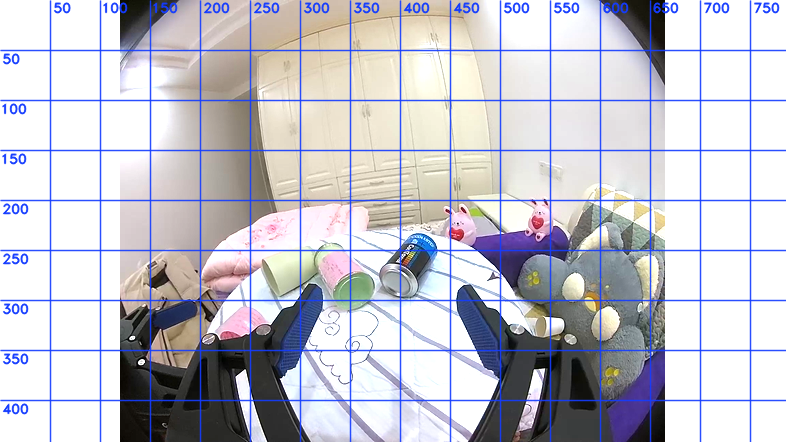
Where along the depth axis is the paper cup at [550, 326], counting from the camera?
Roughly 1.5 feet.
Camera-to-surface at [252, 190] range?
Around 9.5 feet.
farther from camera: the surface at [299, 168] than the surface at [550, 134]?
yep
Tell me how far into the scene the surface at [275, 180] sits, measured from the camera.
It's 6.7 feet away.
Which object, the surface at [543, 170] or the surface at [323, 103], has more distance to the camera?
I think the surface at [323, 103].
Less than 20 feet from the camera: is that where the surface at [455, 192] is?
yep
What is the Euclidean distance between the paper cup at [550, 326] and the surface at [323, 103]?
7.6 feet
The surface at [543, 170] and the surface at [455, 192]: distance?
approx 3.4 feet
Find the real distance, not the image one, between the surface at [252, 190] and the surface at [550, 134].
roughly 12.5 feet
